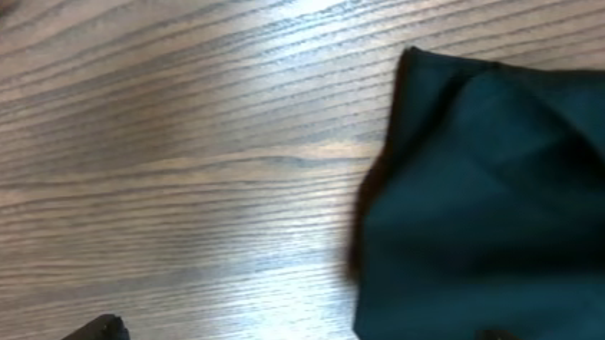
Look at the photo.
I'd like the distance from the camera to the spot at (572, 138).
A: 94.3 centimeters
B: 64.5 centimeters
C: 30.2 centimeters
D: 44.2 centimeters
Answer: C: 30.2 centimeters
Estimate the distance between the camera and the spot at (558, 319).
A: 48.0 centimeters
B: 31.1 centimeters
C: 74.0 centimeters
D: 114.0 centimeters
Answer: B: 31.1 centimeters
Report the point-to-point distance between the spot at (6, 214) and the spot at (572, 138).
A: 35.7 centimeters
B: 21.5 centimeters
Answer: A: 35.7 centimeters
